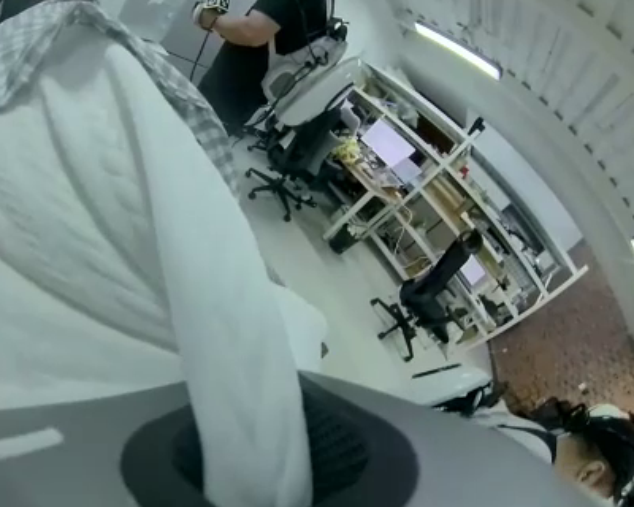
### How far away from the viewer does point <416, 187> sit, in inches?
103.4 inches

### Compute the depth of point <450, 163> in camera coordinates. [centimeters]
250.3 centimeters

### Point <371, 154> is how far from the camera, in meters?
2.563 meters

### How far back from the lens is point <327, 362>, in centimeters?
143.1 centimeters

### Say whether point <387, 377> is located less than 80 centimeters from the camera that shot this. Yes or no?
no

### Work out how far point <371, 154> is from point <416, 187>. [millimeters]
624 millimeters

